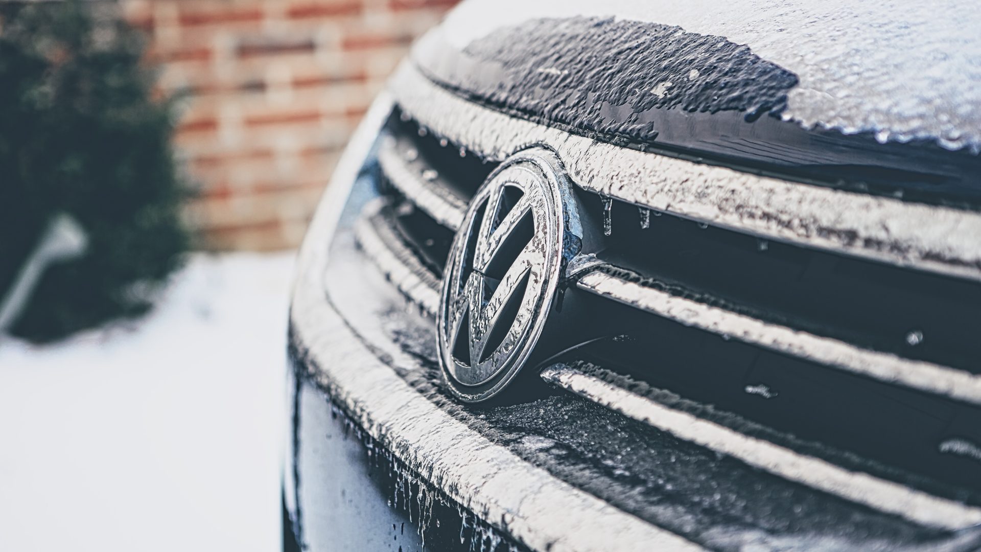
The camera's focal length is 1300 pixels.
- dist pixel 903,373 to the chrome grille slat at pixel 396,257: 395 mm.
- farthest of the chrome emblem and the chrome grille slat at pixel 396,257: The chrome grille slat.
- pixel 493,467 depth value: 615 mm.
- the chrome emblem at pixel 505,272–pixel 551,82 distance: 112 mm.
